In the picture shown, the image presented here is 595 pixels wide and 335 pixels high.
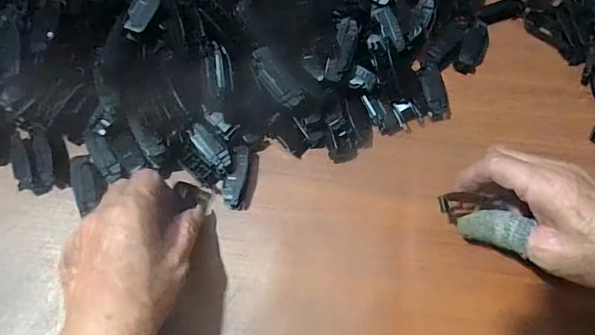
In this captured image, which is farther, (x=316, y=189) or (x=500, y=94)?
(x=500, y=94)

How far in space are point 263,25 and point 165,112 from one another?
9.9 cm

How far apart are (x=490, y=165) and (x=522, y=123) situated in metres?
0.12

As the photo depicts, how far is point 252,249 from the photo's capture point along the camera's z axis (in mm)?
340

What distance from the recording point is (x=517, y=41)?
0.41 meters

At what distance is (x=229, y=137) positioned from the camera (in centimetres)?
33.9

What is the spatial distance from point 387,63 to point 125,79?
0.20 m

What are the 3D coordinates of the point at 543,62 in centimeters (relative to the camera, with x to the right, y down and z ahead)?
(22.1, -9.5, 40.1)

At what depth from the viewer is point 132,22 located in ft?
1.01

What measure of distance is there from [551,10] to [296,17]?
0.25 metres

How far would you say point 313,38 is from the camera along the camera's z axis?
1.123ft

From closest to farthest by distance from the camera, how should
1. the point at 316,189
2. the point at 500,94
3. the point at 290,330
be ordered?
the point at 290,330 < the point at 316,189 < the point at 500,94

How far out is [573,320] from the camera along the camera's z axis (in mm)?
321

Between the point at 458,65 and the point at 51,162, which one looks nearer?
the point at 51,162

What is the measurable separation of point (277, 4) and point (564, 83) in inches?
10.25

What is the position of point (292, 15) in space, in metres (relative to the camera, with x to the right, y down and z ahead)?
(-0.004, -0.118, 0.344)

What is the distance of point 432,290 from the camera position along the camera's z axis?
0.33 m

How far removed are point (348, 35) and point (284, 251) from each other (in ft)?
0.56

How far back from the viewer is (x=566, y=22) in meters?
0.40

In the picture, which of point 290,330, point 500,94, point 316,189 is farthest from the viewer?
point 500,94

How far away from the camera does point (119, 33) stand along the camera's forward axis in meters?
0.32

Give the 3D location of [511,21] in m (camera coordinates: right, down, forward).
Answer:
(0.197, -0.134, 0.411)
